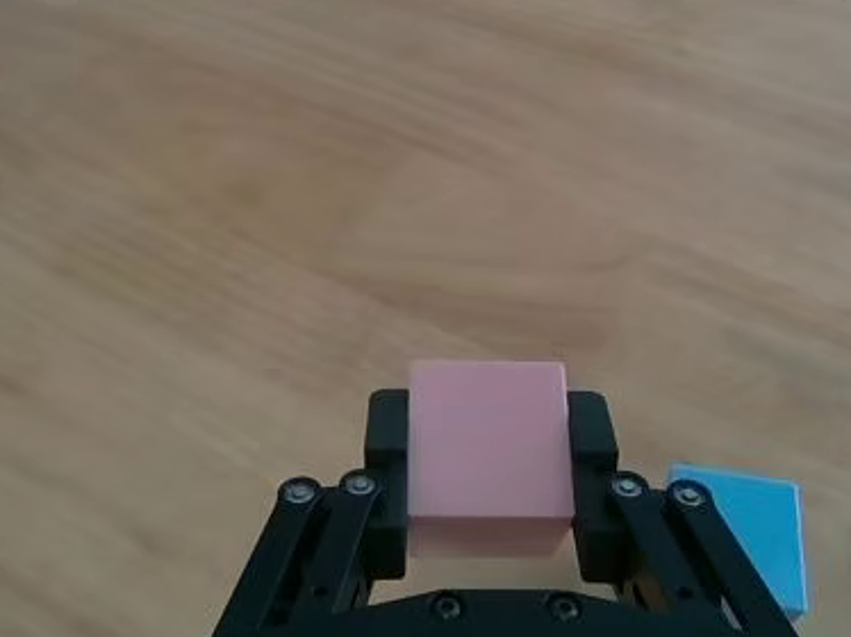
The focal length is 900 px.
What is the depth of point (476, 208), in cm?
35.3
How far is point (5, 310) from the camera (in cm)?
32.2
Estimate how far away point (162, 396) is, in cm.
29.9
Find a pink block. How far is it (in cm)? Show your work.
Pixel: (490, 483)
Edge pixels: (490, 362), (490, 556)
Size in pixels = 556 − 362 = 194 px
True size ≈ 3.5 cm
Distance = focal length × true size / size in pixels = 900 × 3.5 / 194 = 16.2 cm
